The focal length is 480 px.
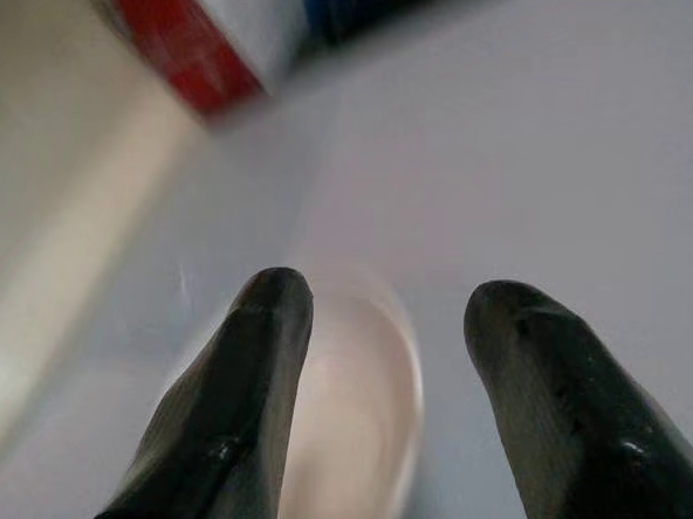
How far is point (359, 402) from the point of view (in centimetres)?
23.9

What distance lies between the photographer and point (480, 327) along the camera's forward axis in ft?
0.313

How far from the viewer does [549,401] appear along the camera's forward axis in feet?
0.216

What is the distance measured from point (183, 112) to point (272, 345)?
2.558 ft

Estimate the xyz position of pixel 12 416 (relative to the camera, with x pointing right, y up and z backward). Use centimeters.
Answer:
(-34.9, -16.5, -49.8)

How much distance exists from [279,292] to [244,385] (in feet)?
0.080

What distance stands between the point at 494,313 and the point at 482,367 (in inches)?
0.58

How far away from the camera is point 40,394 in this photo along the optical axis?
522 mm

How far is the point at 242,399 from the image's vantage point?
0.199 ft

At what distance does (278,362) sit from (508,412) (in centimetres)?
4.2

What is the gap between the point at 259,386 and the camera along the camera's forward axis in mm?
63

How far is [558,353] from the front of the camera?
0.223 feet

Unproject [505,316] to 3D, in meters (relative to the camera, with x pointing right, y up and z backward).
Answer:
(0.028, -0.010, -0.083)

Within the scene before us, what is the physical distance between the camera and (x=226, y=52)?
665 millimetres

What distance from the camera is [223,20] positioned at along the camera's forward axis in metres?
0.641

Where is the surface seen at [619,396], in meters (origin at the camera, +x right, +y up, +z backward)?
(0.035, -0.018, -0.061)
